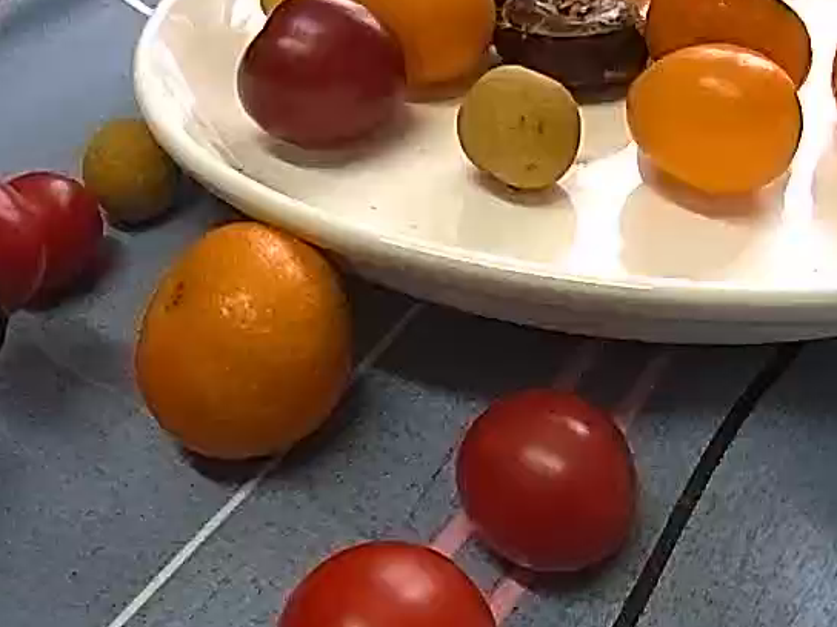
**How wide do my fingers need to spread to hold the orange at (246,334)?**
~1.5 in

**What distance separates the orange at (246,334) from the camera?**
~6.2 in

